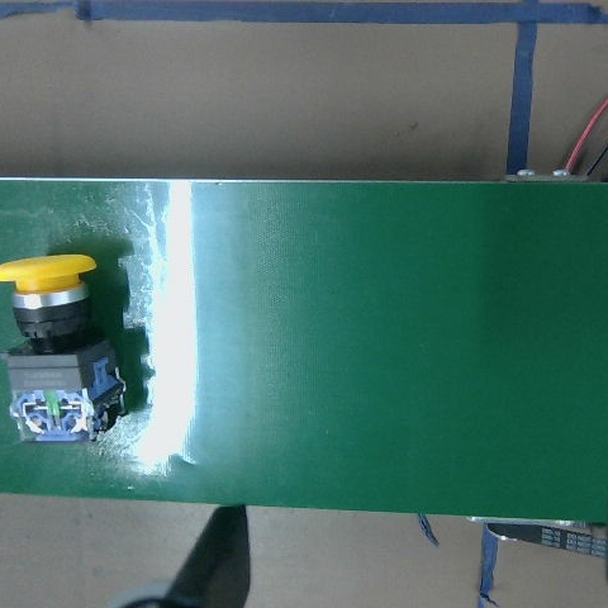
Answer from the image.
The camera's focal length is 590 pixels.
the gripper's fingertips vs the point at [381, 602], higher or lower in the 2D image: higher
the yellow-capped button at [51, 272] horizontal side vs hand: left
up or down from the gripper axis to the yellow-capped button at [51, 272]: up
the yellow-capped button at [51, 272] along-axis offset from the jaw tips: 3.7 in
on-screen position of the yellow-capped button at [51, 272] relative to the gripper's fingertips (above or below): above
